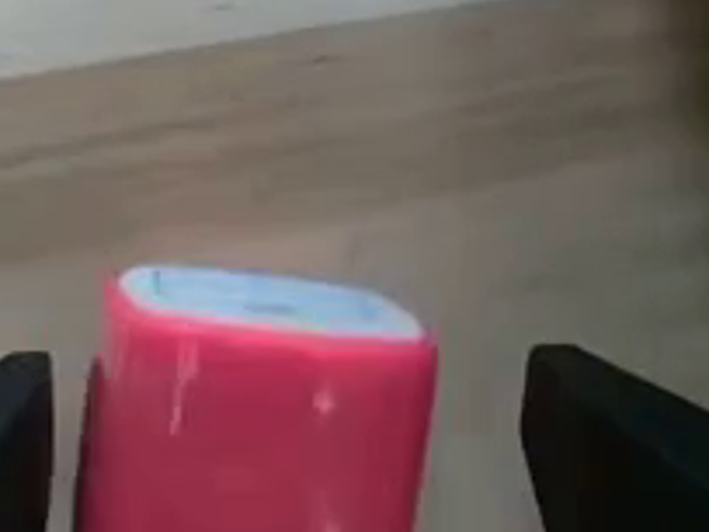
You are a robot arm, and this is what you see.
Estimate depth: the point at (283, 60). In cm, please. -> 11.3 cm
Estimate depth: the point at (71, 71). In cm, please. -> 11.0 cm
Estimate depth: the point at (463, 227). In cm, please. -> 11.8 cm
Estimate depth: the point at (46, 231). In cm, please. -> 11.3 cm
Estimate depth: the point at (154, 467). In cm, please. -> 8.9 cm
